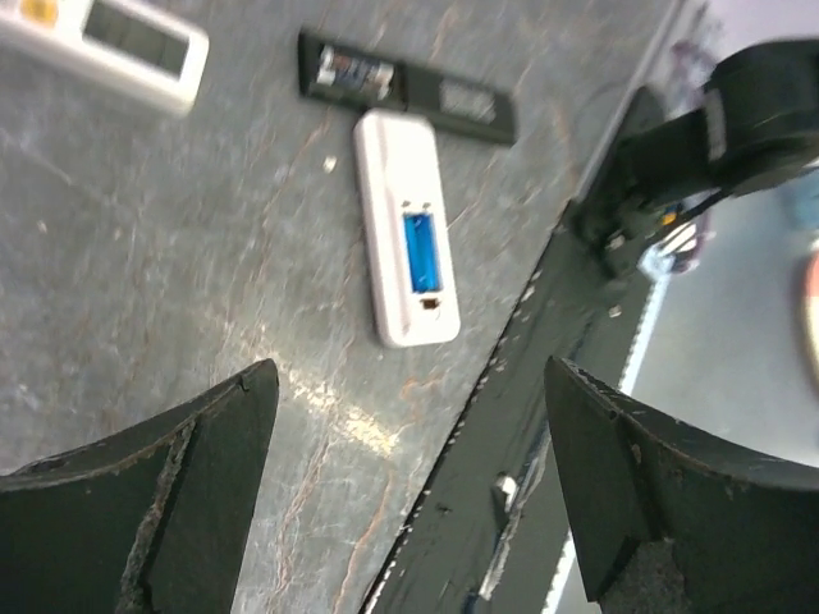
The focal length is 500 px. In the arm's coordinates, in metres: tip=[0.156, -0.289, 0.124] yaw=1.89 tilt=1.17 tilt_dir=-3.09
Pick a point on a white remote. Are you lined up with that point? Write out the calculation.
White remote: at (397, 152)
Going straight down, the gripper lands at: (286, 393)
Error right in the picture ~ 0.048 m
Error up in the picture ~ 0.133 m
Picture right, in the arm's axes = (cos(yaw), sin(yaw)) = (cos(1.89), sin(1.89)) = (-0.314, 0.949)
Picture up, in the arm's axes = (-sin(yaw), cos(yaw)) = (-0.949, -0.314)
Move = error right * picture right + error up * picture up = 0.048 * (-0.314, 0.949) + 0.133 * (-0.949, -0.314) = (-0.141, 0.004) m
Goal = tip + move = (0.156, -0.289) + (-0.141, 0.004) = (0.015, -0.285) m
Length of the move = sqrt((-0.141)**2 + 0.004**2) = 0.141 m
Lined up (within 0.02 m)? 0.141 >= 0.02, so no
